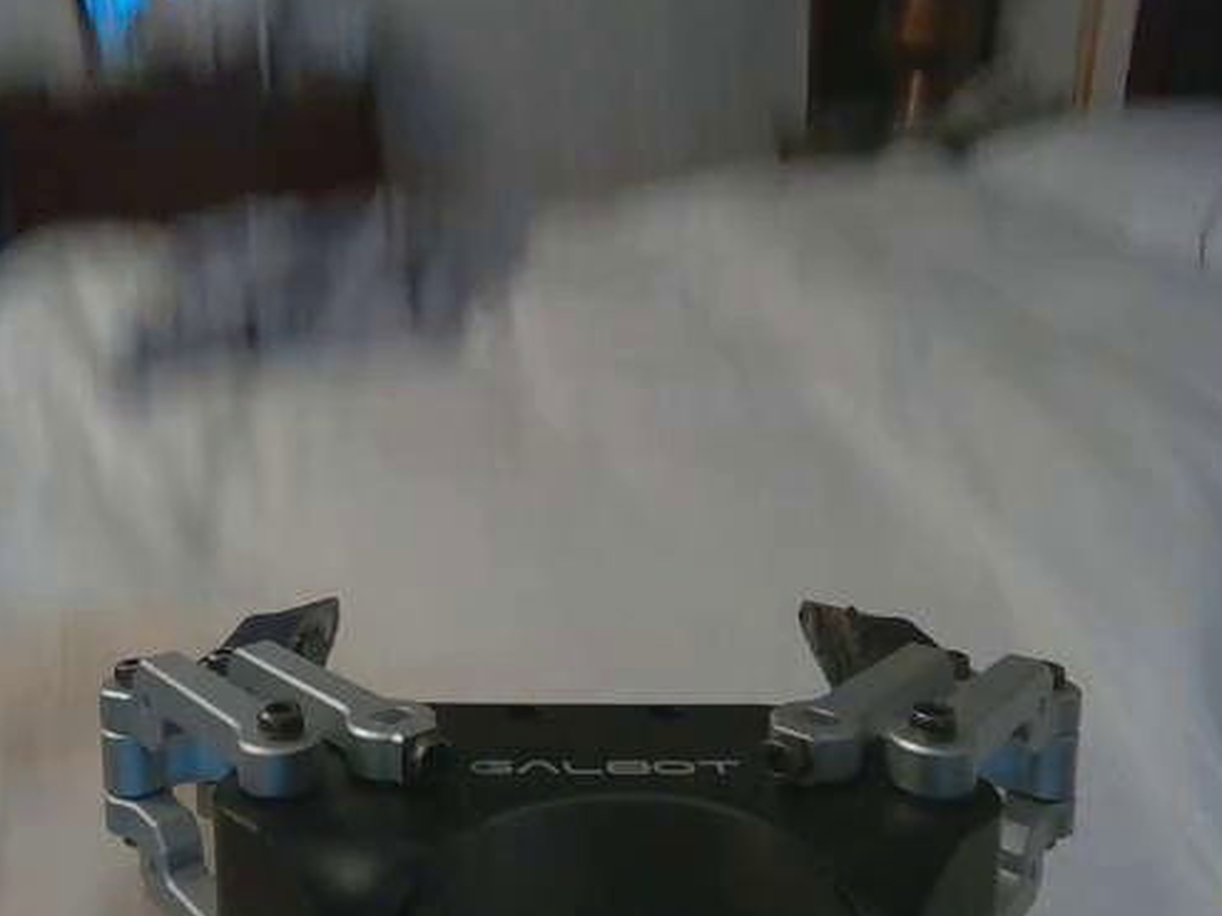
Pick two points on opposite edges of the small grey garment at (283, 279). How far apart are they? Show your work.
Real span ≈ 37.8 cm
Edge pixels: (169, 292), (456, 260)
Span in the image = √((456 − 169)² + (292 − 260)²) = 289 px
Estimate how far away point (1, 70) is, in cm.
324.0
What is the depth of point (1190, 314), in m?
0.791
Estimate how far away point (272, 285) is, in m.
1.122
